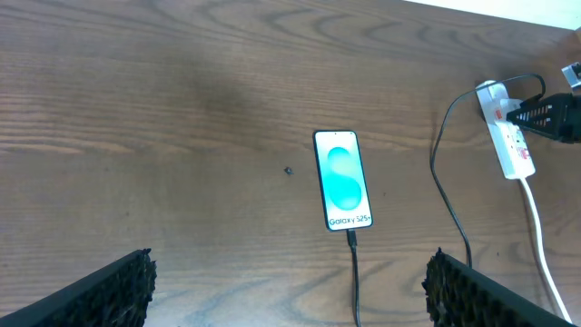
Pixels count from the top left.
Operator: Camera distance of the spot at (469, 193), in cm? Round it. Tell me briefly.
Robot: The depth of the spot at (469, 193) is 54 centimeters.
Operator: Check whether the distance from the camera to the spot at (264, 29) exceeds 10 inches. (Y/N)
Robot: Y
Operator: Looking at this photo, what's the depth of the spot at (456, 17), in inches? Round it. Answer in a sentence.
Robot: The z-distance from the camera to the spot at (456, 17) is 27 inches.
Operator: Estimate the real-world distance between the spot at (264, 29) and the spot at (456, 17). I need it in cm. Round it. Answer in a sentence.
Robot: The direct distance between the spot at (264, 29) and the spot at (456, 17) works out to 48 centimeters.
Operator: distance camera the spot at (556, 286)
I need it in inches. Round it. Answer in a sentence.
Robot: The camera sees the spot at (556, 286) at a depth of 21 inches.
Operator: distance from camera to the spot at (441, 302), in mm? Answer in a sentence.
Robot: From the viewpoint of this photo, the spot at (441, 302) is 87 millimeters away.
